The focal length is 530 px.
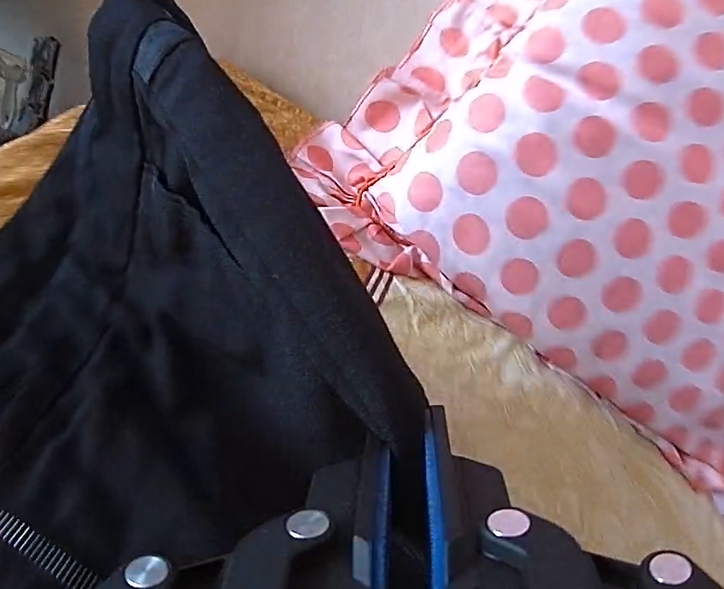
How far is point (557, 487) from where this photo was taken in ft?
1.019

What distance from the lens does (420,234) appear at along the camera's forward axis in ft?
1.228

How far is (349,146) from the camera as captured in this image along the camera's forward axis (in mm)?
402

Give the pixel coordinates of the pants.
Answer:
(88, 334)

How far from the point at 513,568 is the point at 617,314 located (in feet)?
1.051

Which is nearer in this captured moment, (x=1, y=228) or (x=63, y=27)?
(x=1, y=228)

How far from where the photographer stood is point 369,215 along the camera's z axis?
1.282 feet

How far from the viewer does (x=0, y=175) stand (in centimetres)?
25.0

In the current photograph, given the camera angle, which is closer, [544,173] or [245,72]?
[544,173]

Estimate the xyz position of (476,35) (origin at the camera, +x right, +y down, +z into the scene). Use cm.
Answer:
(8.2, -19.4, 35.1)

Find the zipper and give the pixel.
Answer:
[32, 547]

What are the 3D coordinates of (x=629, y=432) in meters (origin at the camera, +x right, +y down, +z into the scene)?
(0.222, 0.116, 0.386)

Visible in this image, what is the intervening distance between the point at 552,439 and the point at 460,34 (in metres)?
0.306

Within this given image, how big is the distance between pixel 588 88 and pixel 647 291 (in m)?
0.149

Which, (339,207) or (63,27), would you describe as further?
(63,27)

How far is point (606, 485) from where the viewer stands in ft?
1.097

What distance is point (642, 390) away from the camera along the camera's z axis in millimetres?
367

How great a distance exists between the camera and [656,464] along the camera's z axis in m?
0.375

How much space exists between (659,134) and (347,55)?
0.932 ft
